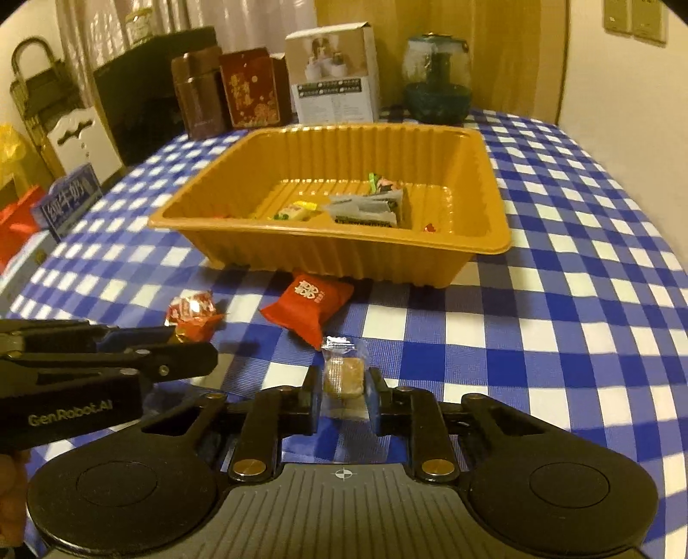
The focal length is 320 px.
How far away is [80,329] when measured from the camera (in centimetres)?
13.1

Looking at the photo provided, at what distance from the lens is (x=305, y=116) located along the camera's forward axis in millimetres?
495

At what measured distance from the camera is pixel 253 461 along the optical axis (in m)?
0.059

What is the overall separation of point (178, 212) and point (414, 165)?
0.245 meters

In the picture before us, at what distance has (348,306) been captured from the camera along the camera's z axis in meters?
0.228

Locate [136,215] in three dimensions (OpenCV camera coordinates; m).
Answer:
(-0.289, -0.115, 0.373)

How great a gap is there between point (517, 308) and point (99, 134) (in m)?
1.692

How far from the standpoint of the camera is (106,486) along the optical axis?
0.041 meters

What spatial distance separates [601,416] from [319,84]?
558mm

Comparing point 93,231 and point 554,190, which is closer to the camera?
point 554,190

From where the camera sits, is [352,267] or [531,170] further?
[531,170]

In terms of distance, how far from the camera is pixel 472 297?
0.222 m

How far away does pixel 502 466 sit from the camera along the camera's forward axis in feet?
0.174

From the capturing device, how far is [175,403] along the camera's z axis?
0.186 metres

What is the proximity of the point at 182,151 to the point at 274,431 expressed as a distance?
0.635m

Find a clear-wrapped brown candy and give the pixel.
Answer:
[344,373]

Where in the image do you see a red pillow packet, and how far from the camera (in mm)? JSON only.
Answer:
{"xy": [308, 302], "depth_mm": 201}

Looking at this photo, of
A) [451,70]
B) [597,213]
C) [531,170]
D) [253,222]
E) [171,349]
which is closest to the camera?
[171,349]

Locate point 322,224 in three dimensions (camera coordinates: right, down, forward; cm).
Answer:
(-1.3, -4.3, 18.8)

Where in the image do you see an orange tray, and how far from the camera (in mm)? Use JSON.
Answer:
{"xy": [344, 258], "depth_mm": 221}

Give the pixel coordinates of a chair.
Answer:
[73, 133]
